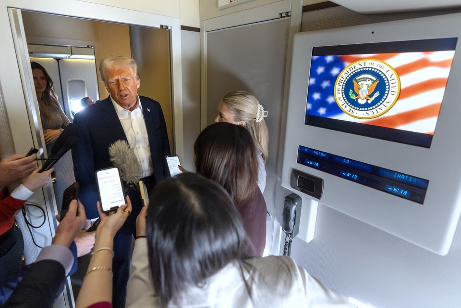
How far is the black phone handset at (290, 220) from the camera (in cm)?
126.1
